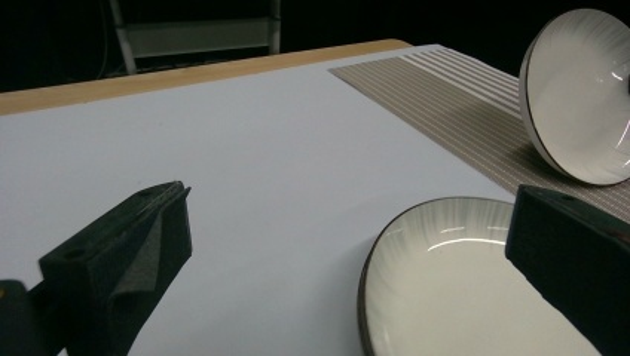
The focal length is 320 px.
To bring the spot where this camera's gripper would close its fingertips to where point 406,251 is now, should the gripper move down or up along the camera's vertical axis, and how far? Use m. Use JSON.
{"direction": "down", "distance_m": 0.041}

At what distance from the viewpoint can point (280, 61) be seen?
0.527 meters

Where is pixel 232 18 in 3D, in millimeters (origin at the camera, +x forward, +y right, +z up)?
(1581, -401, 787)

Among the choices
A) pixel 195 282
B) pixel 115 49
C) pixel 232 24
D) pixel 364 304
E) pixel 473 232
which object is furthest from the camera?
pixel 232 24

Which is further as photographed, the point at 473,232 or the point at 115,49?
the point at 115,49

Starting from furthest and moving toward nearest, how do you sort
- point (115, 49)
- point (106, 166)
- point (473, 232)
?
point (115, 49), point (106, 166), point (473, 232)

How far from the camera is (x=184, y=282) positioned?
0.197 meters

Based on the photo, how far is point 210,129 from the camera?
32.7cm

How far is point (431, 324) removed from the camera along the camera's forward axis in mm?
185

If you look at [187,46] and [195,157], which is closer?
[195,157]

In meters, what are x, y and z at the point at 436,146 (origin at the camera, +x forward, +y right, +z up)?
(0.347, 0.132, 0.034)

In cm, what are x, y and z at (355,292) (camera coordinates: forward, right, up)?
(20.6, 2.7, -7.4)

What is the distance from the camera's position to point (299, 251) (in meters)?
0.225

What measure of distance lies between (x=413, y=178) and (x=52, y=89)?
1.402 feet

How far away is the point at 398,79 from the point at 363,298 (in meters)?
0.384

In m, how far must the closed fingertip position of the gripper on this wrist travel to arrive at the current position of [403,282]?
0.109

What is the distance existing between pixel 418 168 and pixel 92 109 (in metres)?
0.338

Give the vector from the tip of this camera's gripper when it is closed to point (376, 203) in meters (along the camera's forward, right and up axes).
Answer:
(0.158, 0.042, -0.016)

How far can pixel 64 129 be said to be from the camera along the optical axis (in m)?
0.300

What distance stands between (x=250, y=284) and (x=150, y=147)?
17.2cm

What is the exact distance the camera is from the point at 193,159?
0.944ft

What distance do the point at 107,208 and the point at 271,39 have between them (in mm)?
1662

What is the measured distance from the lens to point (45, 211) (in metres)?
0.225

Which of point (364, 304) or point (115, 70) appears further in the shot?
point (115, 70)

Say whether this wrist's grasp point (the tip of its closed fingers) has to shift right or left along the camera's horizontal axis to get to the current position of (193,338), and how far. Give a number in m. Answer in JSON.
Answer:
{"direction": "left", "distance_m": 0.076}

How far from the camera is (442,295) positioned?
0.199 meters

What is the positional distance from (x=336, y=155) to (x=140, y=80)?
29.1cm
